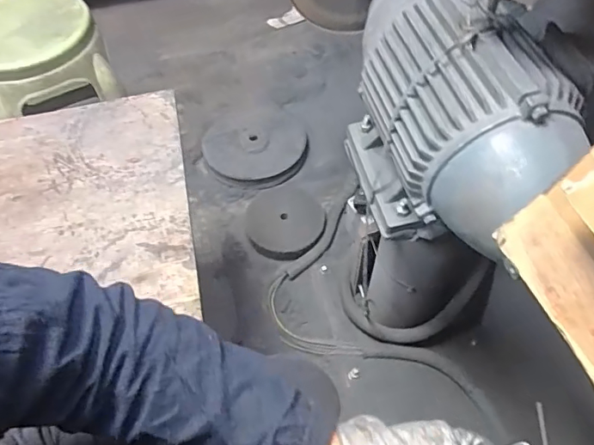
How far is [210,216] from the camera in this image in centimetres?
127.6

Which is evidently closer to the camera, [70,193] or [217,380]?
[217,380]

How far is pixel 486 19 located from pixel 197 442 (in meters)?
0.505

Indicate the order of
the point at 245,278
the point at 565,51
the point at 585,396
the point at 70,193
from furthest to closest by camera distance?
1. the point at 245,278
2. the point at 585,396
3. the point at 70,193
4. the point at 565,51

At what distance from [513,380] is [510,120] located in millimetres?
725

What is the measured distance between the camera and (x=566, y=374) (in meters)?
0.976

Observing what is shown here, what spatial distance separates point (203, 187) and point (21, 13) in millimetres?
570

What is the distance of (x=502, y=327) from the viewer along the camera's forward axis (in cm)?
102.0

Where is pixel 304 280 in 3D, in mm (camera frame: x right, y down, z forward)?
(17, 134, 1144)

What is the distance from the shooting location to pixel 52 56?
96.2cm

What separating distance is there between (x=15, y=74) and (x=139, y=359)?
0.838m

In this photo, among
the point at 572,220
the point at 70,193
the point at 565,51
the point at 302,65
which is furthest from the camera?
the point at 302,65

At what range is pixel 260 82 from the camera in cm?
155.4

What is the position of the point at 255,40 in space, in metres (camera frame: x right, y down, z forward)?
(-0.146, -0.639, 1.732)

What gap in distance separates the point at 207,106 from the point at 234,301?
26.36 inches

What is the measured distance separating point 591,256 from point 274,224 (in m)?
0.898

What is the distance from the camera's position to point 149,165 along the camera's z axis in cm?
71.7

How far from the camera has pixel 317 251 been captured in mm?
1179

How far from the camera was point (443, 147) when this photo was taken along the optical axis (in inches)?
20.49

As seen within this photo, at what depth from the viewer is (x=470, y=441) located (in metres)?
0.401

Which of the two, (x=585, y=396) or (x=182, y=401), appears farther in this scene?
(x=585, y=396)

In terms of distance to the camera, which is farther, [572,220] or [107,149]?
[107,149]

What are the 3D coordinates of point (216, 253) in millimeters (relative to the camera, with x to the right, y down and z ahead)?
(-200, 77, 1212)
